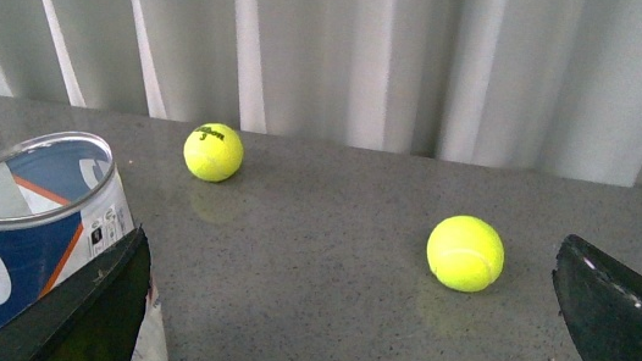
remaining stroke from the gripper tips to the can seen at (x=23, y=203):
12.3cm
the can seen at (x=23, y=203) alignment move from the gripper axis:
Left 15.4cm / down 8.5cm
